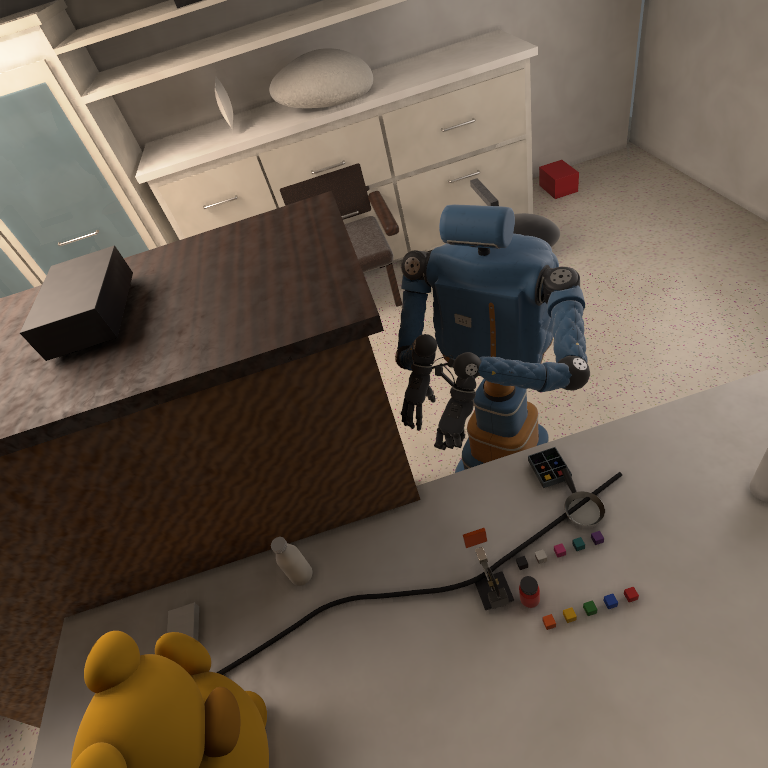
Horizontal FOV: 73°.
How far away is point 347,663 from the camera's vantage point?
4.905 ft

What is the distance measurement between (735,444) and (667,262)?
244.4 cm

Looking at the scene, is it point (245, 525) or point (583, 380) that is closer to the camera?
point (583, 380)

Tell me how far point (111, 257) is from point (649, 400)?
2738 mm

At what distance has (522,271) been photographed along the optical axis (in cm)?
158.2

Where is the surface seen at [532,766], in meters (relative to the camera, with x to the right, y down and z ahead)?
(0.355, 0.914, 1.243)

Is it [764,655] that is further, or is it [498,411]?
[498,411]

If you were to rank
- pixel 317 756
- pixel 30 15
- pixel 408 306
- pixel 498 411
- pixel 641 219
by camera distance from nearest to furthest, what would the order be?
1. pixel 317 756
2. pixel 408 306
3. pixel 498 411
4. pixel 30 15
5. pixel 641 219

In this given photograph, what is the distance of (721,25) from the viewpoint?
3.630m

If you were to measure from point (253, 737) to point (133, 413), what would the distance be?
824mm

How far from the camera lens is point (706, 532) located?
5.007 feet

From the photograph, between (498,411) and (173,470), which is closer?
(173,470)

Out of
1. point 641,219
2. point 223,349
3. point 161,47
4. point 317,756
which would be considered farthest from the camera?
point 641,219

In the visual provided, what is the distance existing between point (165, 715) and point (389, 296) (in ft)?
11.392

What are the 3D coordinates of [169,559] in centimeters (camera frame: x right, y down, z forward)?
(-70.6, 57.8, 171.3)

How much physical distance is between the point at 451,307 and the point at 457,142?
2.641 m

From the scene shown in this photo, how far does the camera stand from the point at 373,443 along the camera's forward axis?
1.556 metres

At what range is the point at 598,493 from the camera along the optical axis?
1.675 meters

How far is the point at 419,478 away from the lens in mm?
2916

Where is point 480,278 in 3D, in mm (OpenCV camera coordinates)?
(305, -333, 1645)

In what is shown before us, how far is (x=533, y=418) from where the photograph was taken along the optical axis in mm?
2211

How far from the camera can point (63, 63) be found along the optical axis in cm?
309.9

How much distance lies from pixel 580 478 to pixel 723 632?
556 millimetres
